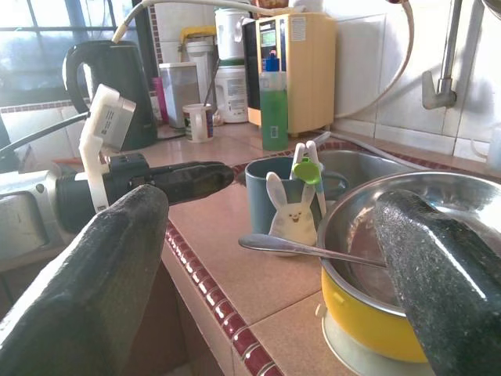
Input: Reading the objects left to right like words in a sentence, does the bottle located at [274, 115] come after or before the cup?
Output: After
Input: If you subtract the horizontal image position of the bottle located at [274, 115] from that of the cup, measured from the left edge, is the result positive?
Output: No
